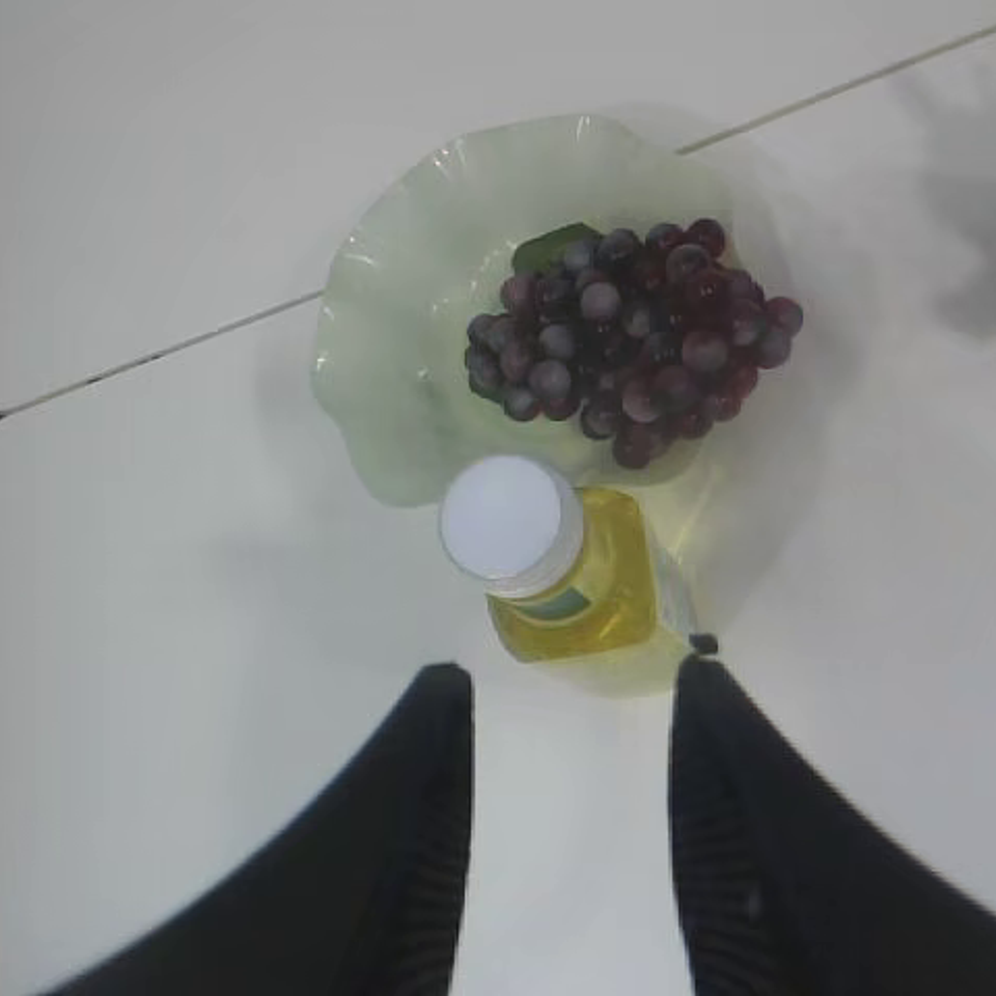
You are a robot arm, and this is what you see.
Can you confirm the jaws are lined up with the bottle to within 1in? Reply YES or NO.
NO
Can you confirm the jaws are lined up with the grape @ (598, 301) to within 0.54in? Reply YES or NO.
NO
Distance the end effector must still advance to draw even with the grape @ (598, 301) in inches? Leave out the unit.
14
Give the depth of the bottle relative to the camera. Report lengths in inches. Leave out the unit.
13
